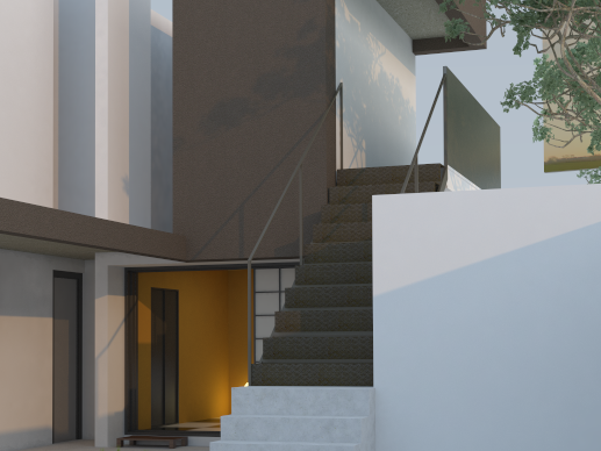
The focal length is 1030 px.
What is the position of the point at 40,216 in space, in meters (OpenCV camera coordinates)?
(-2.14, -0.06, 8.69)

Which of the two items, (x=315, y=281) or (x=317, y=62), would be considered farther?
(x=317, y=62)

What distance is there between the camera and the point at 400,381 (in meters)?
7.87

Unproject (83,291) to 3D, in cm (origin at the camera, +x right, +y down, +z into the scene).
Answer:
(-265, 81, 1277)

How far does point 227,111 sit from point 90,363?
375 cm

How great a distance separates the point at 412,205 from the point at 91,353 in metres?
6.02

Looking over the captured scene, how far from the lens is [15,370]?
11414 millimetres

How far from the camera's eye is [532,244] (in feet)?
25.0

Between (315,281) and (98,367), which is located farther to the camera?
(98,367)

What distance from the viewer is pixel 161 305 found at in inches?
507

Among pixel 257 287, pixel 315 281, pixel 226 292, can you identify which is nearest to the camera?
pixel 315 281

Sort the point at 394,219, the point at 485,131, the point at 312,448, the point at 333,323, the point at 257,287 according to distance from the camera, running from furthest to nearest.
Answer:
the point at 485,131 → the point at 257,287 → the point at 333,323 → the point at 394,219 → the point at 312,448

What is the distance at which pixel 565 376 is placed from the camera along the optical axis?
24.3 ft

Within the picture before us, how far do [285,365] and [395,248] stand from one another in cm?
137

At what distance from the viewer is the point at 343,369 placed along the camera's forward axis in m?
8.24

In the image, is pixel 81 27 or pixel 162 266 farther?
pixel 81 27

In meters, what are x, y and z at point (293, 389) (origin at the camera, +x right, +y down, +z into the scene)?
(-0.06, 1.29, 8.01)

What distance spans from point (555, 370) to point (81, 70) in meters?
7.84

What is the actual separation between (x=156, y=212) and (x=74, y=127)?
6.46 feet

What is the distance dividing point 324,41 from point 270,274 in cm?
263

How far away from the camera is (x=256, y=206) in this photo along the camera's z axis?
35.5 ft

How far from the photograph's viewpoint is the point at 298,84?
35.4 feet

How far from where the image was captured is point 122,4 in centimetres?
1239
